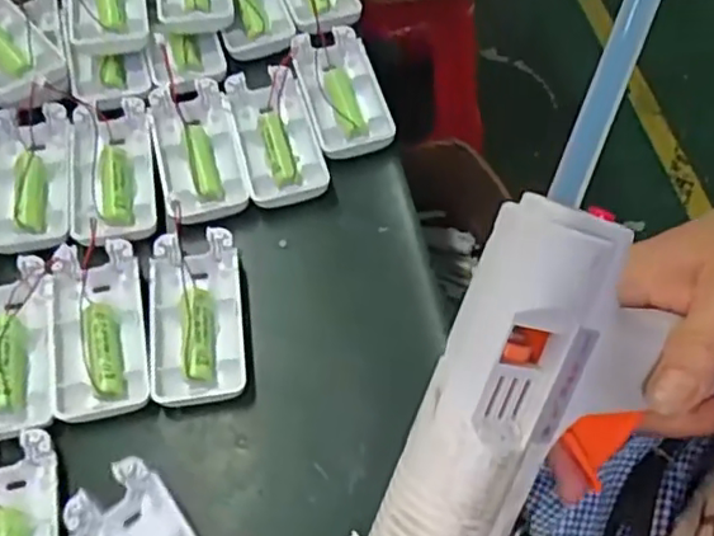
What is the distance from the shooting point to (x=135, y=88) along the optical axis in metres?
0.465

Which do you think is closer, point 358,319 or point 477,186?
point 358,319

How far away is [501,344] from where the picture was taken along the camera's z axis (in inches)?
9.26

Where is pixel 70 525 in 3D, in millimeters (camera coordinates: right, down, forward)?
(-127, 114, 330)

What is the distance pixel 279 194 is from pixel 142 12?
0.495ft

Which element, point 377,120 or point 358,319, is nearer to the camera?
point 358,319

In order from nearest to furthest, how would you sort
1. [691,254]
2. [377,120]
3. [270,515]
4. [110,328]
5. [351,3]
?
[691,254], [270,515], [110,328], [377,120], [351,3]

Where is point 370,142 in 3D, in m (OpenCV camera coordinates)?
(0.008, -0.072, 0.430)

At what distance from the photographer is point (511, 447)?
245 millimetres

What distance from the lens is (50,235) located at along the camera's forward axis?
1.337ft

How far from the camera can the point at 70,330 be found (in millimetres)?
378

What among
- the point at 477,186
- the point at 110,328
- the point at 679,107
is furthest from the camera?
the point at 679,107

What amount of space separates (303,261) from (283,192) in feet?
0.136

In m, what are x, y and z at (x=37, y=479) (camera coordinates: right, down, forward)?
(-0.149, 0.099, 0.349)

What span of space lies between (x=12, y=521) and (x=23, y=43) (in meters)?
0.281

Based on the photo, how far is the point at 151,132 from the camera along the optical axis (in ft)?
1.433

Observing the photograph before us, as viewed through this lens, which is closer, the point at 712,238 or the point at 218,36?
the point at 712,238

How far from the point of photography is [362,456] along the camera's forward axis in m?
0.352

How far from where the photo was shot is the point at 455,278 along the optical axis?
106.1 centimetres

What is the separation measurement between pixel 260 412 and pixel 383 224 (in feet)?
0.413

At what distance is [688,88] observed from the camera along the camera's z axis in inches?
52.30

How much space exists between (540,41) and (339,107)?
4.371 feet

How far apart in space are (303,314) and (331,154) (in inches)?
3.96
